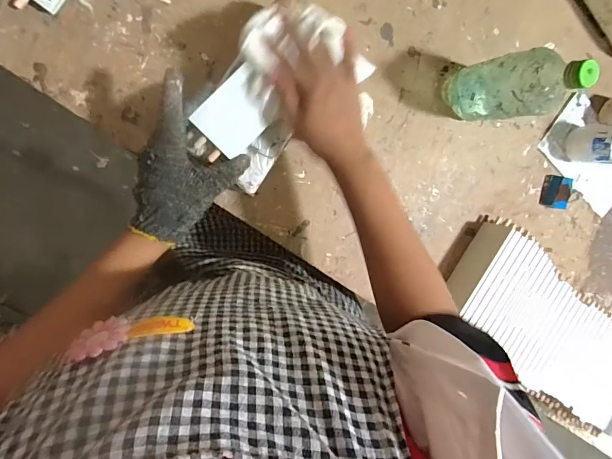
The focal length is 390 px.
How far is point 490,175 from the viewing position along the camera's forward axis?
2.182 ft

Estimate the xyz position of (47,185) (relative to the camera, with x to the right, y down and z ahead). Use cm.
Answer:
(-75.7, -12.8, 119.7)

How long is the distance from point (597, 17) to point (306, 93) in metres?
0.585

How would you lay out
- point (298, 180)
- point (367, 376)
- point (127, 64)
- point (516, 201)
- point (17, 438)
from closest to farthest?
1. point (17, 438)
2. point (367, 376)
3. point (127, 64)
4. point (298, 180)
5. point (516, 201)

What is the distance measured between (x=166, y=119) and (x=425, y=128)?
0.380m

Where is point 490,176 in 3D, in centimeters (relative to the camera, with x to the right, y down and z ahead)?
(32.4, -9.3, 66.6)

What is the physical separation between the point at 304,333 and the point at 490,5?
61.6 cm

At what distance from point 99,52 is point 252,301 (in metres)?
0.350

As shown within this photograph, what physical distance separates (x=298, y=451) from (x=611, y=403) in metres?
0.891

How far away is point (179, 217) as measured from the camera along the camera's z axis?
0.427 meters

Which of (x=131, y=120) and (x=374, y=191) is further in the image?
(x=131, y=120)

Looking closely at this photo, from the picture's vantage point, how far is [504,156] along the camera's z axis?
664 mm

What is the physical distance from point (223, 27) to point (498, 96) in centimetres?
36.2

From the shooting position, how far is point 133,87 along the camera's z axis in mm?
475

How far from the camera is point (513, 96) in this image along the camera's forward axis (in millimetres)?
479

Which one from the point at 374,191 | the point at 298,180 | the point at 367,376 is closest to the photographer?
the point at 367,376

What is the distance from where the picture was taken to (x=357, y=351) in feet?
0.923

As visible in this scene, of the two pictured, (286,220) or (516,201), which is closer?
(286,220)

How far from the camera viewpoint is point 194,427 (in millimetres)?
199

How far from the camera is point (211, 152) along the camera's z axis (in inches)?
17.59

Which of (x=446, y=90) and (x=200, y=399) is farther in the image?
(x=446, y=90)

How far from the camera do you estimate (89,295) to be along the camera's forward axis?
1.274ft

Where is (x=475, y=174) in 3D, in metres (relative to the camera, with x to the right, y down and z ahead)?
(0.289, -0.094, 0.646)
